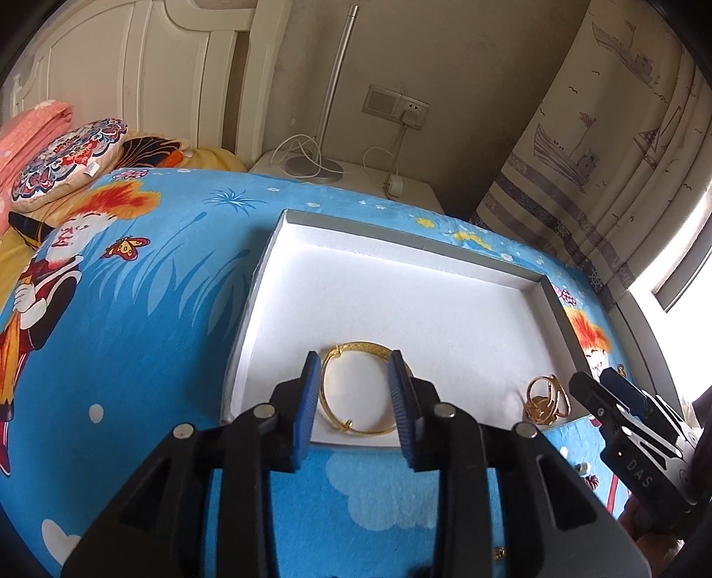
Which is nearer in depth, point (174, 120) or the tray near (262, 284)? tray near (262, 284)
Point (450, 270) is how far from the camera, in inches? 10.0
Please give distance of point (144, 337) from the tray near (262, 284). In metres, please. 0.090
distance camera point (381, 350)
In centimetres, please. 17.4
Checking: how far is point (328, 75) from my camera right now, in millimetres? 550
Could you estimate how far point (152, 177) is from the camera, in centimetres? 23.8
